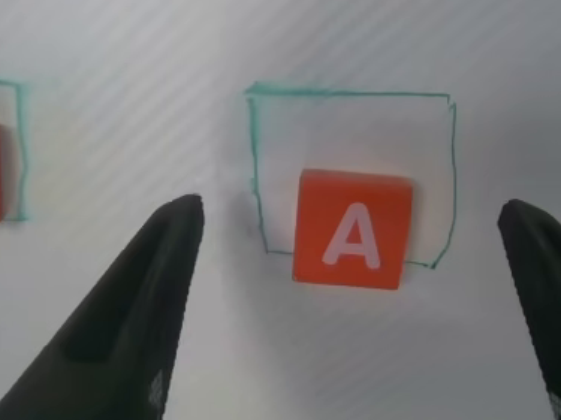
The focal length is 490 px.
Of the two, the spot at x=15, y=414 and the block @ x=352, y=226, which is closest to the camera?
spot at x=15, y=414
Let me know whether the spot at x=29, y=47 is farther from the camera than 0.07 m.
yes
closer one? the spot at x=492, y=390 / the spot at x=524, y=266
spot at x=524, y=266
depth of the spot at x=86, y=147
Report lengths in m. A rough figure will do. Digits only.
0.15
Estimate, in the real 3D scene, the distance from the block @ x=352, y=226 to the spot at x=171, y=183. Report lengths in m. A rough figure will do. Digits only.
0.06
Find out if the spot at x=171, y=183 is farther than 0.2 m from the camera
no
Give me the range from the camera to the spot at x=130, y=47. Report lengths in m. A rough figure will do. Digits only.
0.14
